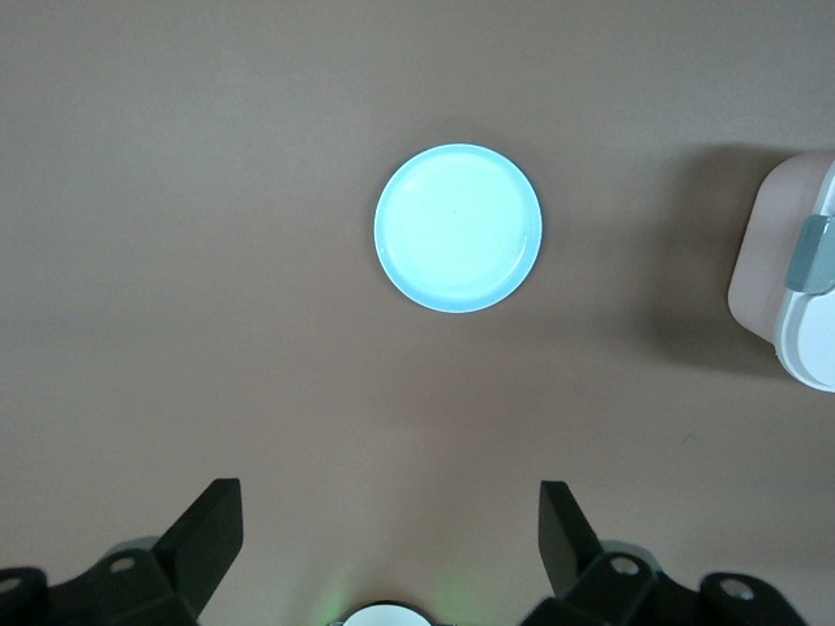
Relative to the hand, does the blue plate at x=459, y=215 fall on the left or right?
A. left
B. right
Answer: B
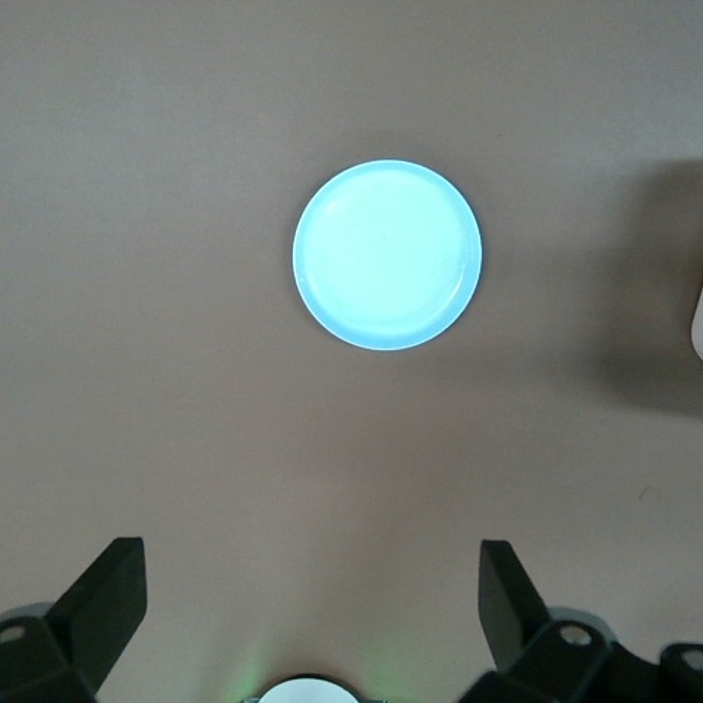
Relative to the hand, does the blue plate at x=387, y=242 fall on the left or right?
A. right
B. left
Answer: A
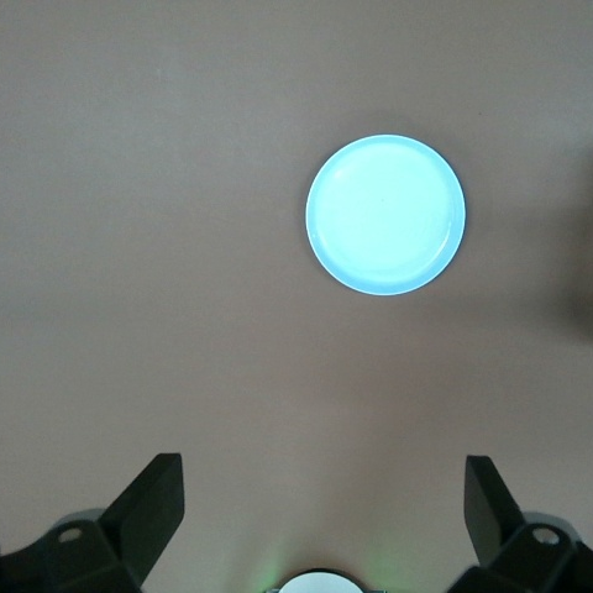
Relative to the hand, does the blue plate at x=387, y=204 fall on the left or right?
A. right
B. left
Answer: A
